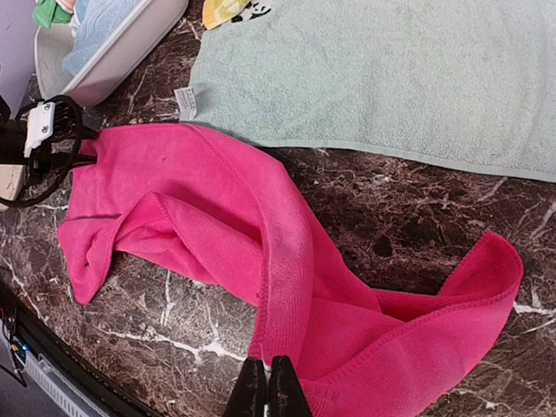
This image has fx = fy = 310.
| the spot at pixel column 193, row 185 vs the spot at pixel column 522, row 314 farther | the spot at pixel column 193, row 185 |
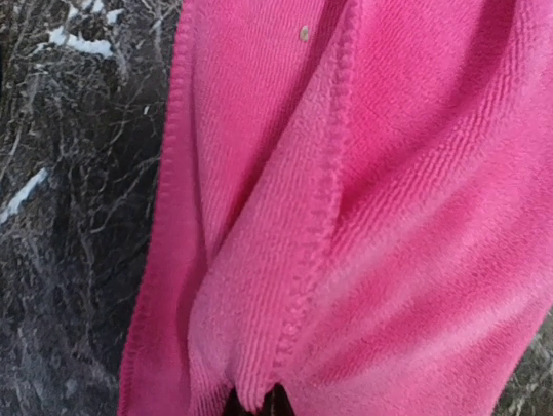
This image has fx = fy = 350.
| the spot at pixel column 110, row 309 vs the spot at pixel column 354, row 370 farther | the spot at pixel column 110, row 309 |
